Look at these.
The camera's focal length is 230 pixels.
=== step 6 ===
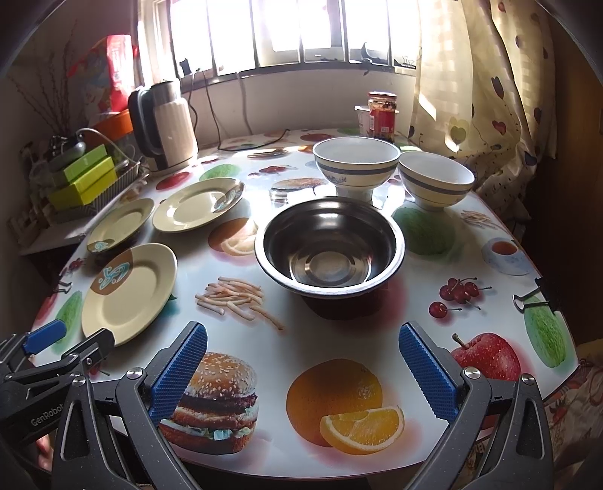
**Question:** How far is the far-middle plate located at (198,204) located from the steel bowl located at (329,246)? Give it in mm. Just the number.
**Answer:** 214

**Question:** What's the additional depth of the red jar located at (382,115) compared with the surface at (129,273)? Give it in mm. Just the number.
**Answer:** 181

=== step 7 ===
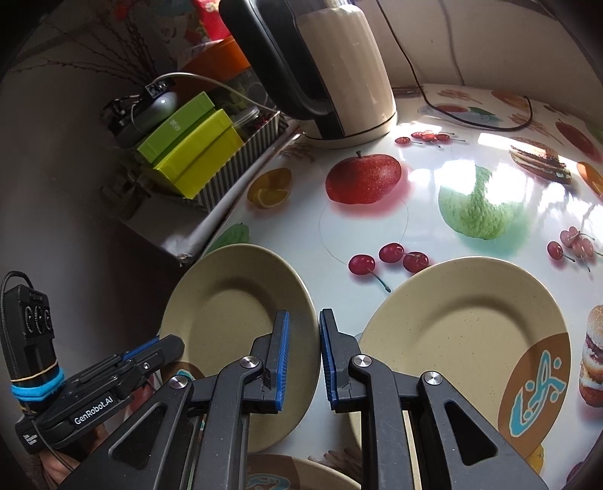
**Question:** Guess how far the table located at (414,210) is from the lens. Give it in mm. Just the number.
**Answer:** 178

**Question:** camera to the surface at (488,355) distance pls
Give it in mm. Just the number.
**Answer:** 94

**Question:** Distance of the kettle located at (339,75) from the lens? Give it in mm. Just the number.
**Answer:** 189

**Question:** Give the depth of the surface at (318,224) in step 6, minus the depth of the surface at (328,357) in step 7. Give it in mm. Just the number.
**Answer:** 154

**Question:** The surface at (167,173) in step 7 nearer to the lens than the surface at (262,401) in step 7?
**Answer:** no

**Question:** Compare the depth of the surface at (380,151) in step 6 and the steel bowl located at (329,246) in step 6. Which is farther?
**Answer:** surface at (380,151) in step 6

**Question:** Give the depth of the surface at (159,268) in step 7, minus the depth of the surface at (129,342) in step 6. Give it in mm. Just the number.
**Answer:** 711

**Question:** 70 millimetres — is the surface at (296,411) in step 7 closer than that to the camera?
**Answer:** no

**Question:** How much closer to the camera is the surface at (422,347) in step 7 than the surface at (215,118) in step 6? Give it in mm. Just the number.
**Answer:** 513

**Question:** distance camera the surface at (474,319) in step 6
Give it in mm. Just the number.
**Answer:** 158

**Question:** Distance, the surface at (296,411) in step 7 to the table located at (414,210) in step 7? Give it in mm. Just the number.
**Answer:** 172

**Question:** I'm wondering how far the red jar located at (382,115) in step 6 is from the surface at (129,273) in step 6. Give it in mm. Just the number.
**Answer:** 536

